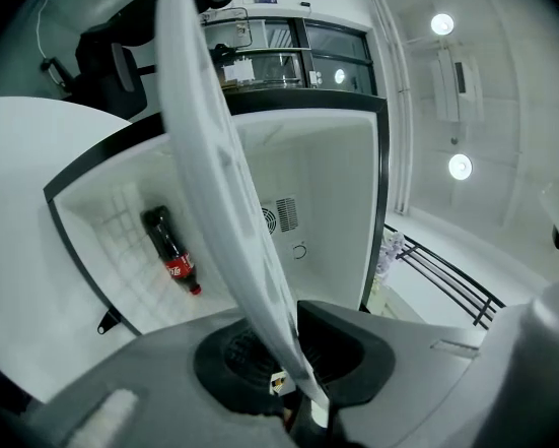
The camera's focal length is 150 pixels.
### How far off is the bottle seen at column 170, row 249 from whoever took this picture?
301 millimetres

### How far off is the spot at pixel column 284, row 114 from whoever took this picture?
126 millimetres

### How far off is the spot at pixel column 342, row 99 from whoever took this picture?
129 millimetres

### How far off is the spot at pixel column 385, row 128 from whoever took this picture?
152 millimetres

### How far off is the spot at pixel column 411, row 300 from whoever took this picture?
1365 millimetres

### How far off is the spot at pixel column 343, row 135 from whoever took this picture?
186 millimetres

